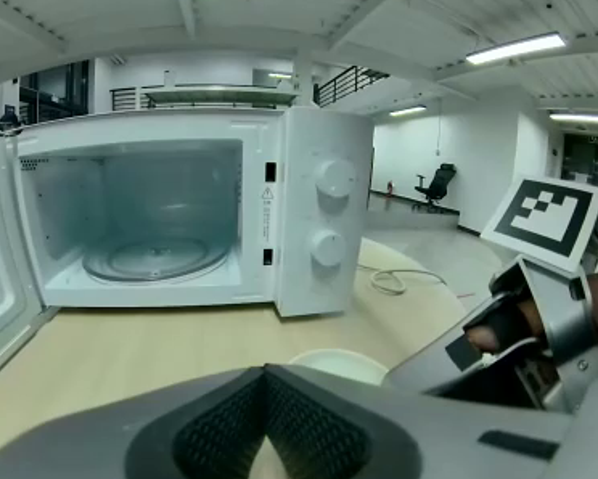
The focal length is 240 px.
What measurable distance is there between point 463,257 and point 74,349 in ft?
12.699

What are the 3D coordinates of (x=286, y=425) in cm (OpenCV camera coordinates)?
(-0.3, 7.3, 8.1)

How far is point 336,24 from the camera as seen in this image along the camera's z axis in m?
2.650

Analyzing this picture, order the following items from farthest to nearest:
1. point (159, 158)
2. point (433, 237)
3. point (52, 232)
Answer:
point (433, 237) → point (159, 158) → point (52, 232)

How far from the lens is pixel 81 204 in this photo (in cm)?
34.4

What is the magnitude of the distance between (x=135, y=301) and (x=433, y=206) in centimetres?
590.1

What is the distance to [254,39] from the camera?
107.84 inches

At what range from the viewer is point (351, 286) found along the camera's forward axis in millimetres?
314

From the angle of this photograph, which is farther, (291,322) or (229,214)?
(229,214)

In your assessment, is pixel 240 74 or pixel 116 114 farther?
pixel 240 74

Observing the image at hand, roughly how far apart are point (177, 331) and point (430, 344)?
27.0 centimetres

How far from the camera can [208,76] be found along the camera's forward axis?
15.766 feet

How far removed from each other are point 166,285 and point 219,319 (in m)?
0.084

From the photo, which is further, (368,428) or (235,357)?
(235,357)

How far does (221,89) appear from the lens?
2455 millimetres

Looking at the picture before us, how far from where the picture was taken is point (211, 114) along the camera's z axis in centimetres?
23.3

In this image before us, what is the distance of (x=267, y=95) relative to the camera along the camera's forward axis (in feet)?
9.006

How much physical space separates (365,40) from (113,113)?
4.066m

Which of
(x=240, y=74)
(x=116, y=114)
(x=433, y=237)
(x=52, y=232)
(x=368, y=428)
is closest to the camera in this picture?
(x=368, y=428)

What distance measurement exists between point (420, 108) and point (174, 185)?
6280 mm

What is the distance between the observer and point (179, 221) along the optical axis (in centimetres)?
48.8

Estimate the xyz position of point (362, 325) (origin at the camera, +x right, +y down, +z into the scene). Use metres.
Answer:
(0.089, 0.117, 0.322)

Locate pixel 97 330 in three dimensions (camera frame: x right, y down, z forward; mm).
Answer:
(-255, 118, 236)
